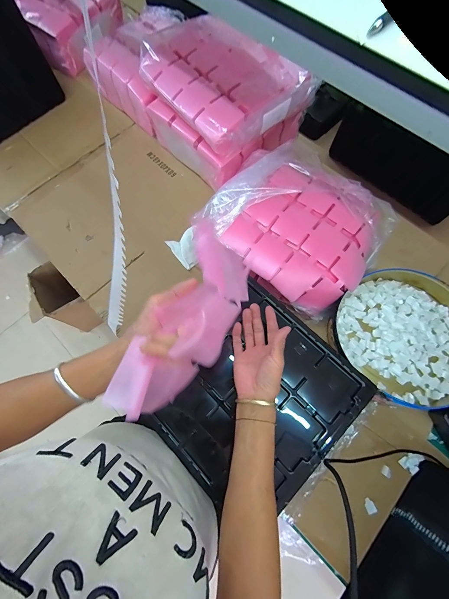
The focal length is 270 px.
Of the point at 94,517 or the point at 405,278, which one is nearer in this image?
the point at 94,517

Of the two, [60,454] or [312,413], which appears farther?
[312,413]

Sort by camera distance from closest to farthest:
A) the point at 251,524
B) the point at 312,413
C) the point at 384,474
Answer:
1. the point at 251,524
2. the point at 312,413
3. the point at 384,474

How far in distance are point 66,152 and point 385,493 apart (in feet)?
3.982

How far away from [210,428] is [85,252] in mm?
573

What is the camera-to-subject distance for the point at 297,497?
1.774 feet

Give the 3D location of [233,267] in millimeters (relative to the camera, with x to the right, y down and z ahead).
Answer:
(15, -52, 427)

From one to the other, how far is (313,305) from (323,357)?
0.462 feet

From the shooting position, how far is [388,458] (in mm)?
563

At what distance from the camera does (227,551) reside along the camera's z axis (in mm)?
323

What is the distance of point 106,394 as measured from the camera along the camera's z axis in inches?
11.22

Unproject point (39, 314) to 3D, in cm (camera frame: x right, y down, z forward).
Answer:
(-74.7, 6.0, 106.9)

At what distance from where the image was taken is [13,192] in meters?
0.782

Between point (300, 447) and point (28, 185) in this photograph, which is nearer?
point (300, 447)

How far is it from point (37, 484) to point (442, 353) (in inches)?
29.21

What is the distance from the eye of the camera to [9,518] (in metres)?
0.185

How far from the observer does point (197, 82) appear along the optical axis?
60.8 cm

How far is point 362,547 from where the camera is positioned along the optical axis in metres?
0.522

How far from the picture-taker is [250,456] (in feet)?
1.197

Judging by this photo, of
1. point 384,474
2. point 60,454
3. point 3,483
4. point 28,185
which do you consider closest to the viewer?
point 3,483

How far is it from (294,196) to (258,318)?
1.092 ft

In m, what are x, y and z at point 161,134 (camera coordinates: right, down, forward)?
(-0.184, -0.485, 0.778)

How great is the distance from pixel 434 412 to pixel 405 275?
31.2cm
